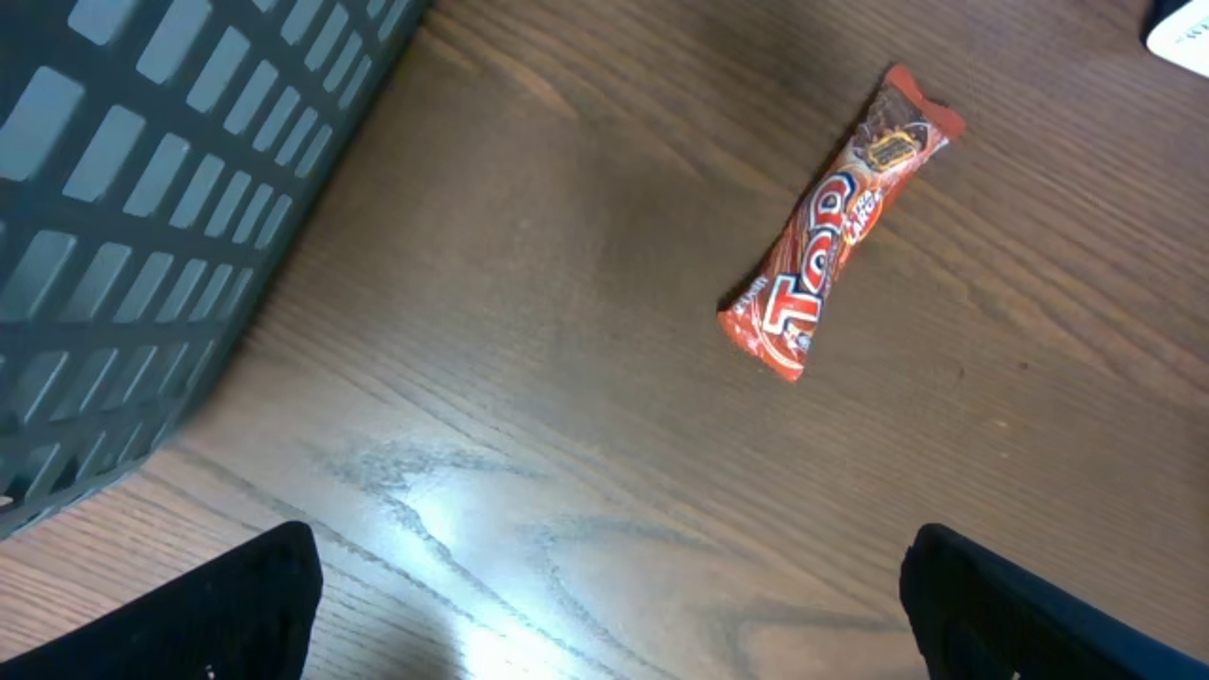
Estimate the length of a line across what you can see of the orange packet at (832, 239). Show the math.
True size ≈ 17.7 cm
Edges: (753, 353), (929, 101)
Size in pixels = √((929 − 753)² + (353 − 101)²) = 307 px
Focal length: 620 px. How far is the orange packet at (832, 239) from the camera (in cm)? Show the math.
Depth = focal length × true size ÷ size in pixels = 620 × 17.7 ÷ 307 = 35.7 cm
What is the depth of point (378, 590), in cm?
32.9
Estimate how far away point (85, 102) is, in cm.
14.5
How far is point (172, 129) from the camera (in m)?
0.178
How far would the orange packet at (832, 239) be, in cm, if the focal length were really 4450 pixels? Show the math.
Depth = focal length × true size ÷ size in pixels = 4450 × 17.7 ÷ 307 = 256.6 cm
